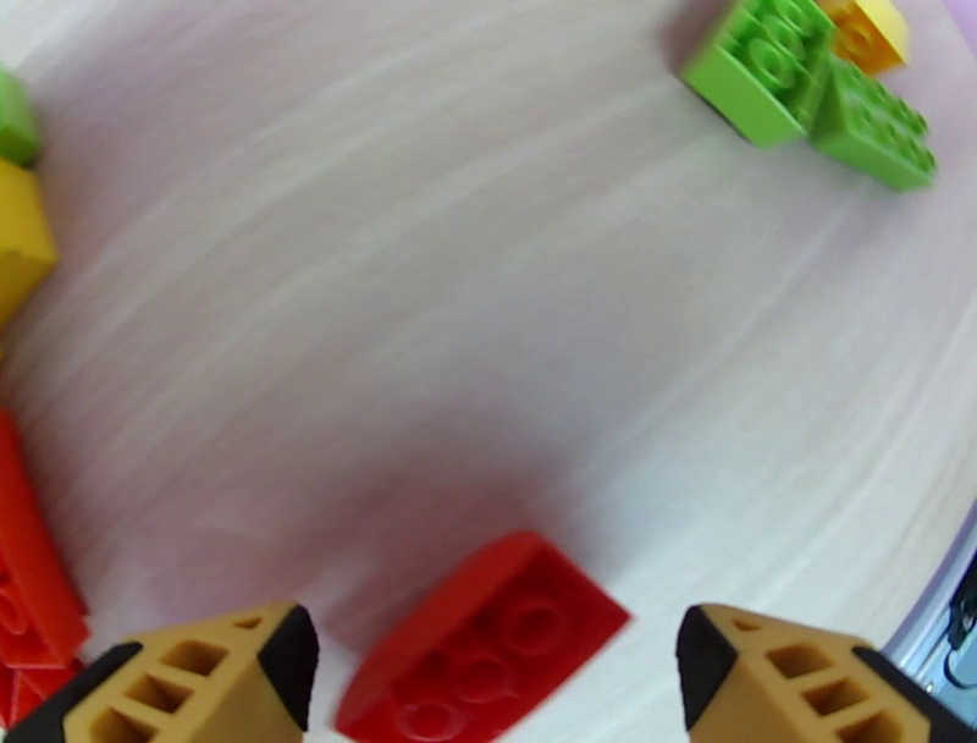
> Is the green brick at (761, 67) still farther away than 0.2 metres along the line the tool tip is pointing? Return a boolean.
False
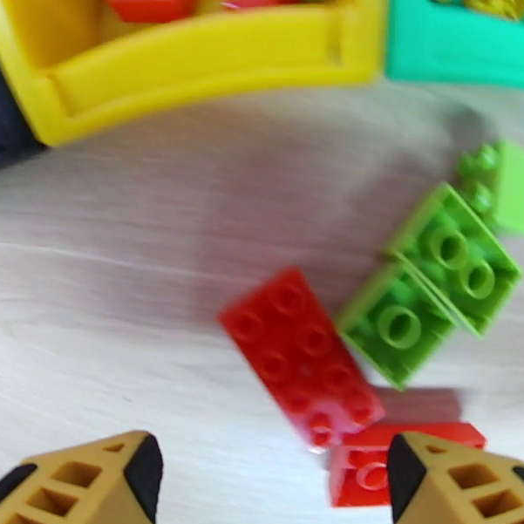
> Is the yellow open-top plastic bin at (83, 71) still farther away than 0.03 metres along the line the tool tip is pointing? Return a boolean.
True
